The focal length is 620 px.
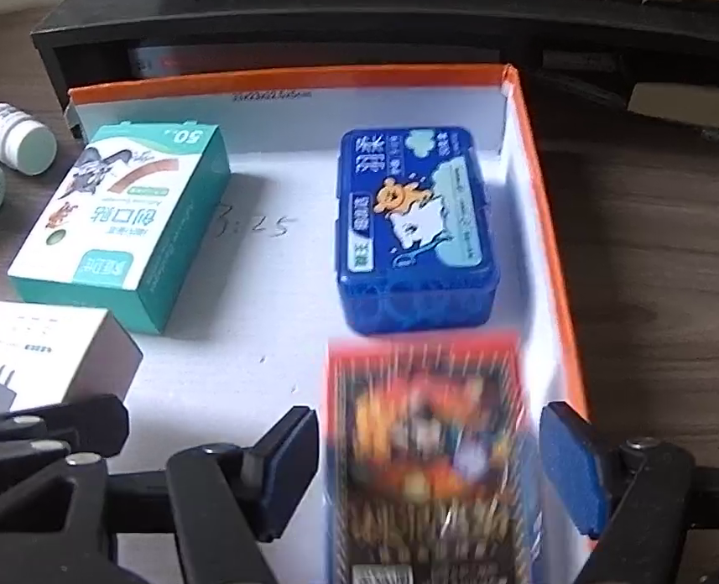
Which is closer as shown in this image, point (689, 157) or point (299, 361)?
point (299, 361)

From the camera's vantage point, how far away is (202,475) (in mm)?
91

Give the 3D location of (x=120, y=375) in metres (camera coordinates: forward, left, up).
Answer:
(0.185, 0.075, -0.026)

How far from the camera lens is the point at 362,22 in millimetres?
269

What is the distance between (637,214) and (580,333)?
0.259 feet

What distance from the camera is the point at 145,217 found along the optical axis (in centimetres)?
25.0

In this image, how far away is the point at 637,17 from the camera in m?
0.252

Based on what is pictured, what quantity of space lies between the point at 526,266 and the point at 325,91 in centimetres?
12.9

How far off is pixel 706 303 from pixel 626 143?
0.352ft

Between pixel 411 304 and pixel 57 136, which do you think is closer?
pixel 411 304

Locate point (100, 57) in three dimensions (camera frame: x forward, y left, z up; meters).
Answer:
(0.333, 0.158, 0.137)

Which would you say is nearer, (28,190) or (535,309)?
(535,309)

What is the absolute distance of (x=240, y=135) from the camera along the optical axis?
1.007 feet

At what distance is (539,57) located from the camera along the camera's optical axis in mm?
327

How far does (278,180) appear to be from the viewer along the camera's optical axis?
302mm

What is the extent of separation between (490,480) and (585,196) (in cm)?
19.9

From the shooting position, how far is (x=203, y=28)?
0.282 metres
